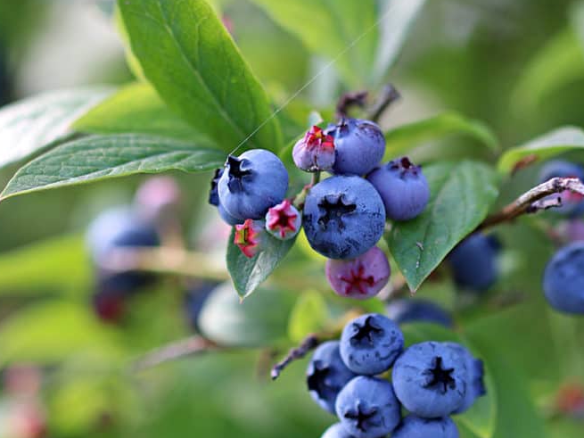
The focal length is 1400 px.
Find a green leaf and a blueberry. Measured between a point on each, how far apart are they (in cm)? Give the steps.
Green leaf: pixel (109, 161), depth ≈ 22.6 cm
Blueberry: pixel (343, 217), depth ≈ 22.2 cm
Offset across the image ≈ 3.9 cm
Depth offset = 22.6 − 22.2 = 0.4 cm
Total distance = √(offset across the image² + depth offset²) = √(3.9² + 0.4²) = 3.9 cm
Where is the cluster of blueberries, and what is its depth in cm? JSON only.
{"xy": [326, 202], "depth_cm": 22.2}
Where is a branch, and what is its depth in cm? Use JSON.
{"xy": [545, 201], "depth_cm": 23.1}
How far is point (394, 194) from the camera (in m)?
0.231
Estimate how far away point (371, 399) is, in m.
0.231
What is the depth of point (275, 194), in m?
0.223
